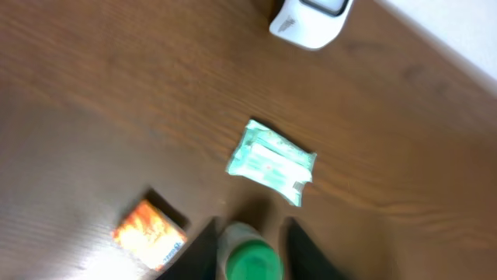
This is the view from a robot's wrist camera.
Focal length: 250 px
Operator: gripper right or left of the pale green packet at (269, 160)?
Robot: Left
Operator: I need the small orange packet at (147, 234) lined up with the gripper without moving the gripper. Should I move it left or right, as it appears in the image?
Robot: Right
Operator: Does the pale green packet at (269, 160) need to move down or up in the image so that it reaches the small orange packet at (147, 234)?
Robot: Down
